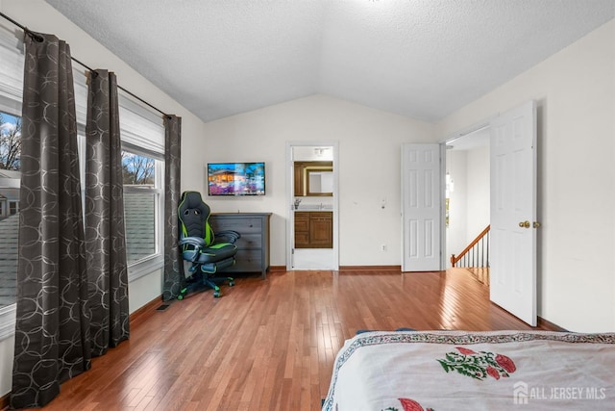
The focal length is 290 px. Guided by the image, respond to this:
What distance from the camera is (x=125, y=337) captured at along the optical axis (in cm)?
231

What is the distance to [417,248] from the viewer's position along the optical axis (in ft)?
14.4

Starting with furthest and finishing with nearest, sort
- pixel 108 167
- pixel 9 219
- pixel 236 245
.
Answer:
pixel 236 245
pixel 108 167
pixel 9 219

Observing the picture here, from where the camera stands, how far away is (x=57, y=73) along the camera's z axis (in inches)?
65.5

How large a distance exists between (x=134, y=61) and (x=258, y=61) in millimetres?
1159

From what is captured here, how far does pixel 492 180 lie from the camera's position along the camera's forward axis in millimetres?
3088

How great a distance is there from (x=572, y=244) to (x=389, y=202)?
241 centimetres

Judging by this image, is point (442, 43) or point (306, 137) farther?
point (306, 137)

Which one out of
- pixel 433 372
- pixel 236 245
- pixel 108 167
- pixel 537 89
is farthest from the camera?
pixel 236 245

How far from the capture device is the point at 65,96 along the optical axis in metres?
1.73

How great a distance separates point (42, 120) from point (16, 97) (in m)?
0.26

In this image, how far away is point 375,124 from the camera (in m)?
4.50

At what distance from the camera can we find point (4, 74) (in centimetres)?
158

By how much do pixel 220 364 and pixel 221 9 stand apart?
8.43 feet

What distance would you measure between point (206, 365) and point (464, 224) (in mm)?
6322

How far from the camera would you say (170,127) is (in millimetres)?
3260

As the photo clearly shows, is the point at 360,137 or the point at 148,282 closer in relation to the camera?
the point at 148,282

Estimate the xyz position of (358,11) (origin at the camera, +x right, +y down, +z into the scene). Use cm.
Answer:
(42, -158, 234)

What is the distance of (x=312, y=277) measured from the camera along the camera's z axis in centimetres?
418

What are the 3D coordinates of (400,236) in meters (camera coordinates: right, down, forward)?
(1.45, 0.48, 4.49)

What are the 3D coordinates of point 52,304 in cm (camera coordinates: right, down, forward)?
(-145, 56, 163)

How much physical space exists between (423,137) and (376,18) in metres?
2.52
